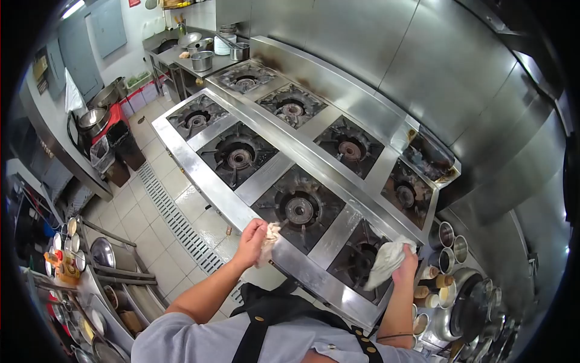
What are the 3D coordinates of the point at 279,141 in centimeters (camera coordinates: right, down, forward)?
(-6.9, -18.6, 91.7)

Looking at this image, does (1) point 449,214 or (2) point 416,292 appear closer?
(2) point 416,292

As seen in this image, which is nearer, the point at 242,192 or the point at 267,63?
the point at 242,192

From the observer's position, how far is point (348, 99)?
1.020 meters

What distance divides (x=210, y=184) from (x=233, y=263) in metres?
0.468

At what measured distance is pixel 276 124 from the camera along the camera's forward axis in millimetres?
927

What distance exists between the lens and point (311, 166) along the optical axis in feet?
2.882

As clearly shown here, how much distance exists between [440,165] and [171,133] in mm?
1521

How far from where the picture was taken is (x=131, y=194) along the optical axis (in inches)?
56.47

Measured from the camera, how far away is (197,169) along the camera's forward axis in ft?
2.646

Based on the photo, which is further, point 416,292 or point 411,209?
point 411,209

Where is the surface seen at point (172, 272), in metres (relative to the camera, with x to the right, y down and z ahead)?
(-1.036, 0.797, 1.200)

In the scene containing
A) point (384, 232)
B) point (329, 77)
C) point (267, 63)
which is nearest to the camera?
point (384, 232)

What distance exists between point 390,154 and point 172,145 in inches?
46.88

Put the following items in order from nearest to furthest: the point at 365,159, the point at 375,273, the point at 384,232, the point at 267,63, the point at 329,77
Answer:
the point at 375,273
the point at 384,232
the point at 365,159
the point at 329,77
the point at 267,63

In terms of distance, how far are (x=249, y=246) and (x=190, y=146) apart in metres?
0.686

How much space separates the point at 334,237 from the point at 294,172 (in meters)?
0.341

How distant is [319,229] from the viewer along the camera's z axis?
0.757 metres

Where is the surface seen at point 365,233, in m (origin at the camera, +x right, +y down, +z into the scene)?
(0.319, 0.239, 0.762)

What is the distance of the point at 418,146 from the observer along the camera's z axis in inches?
32.26

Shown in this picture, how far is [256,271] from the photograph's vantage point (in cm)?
126.4

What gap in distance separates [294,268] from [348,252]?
0.237 m

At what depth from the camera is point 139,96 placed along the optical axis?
185.0 centimetres
